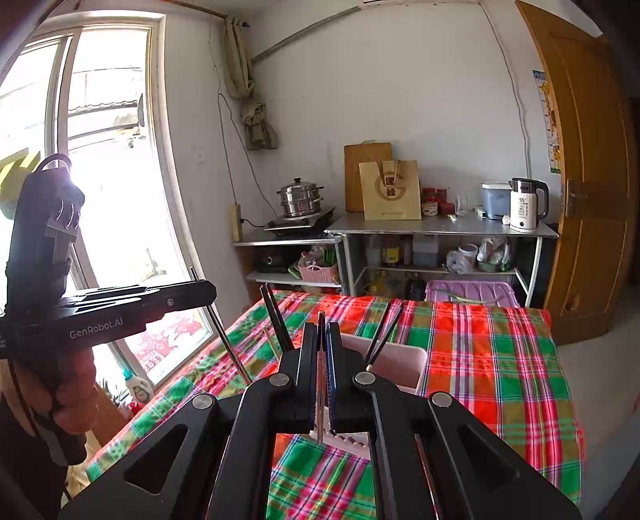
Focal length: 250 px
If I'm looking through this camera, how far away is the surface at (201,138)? 1.197 meters
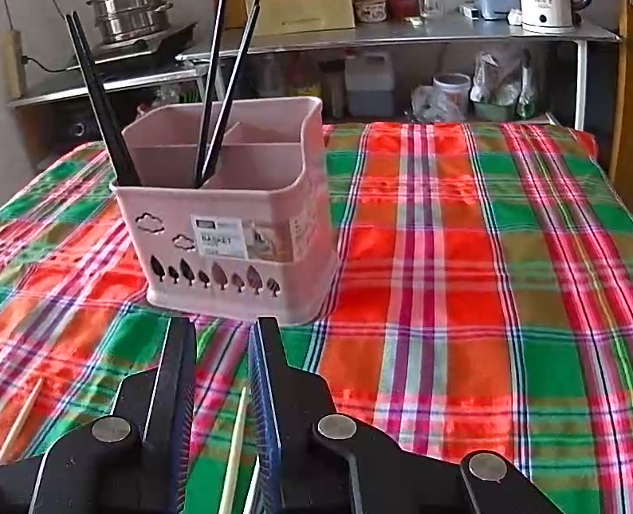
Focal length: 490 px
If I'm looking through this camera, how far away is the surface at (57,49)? 1.501 meters
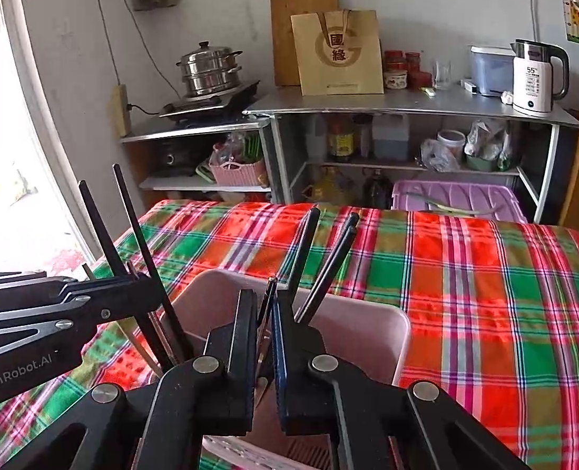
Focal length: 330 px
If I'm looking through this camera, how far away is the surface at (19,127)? 0.971 meters
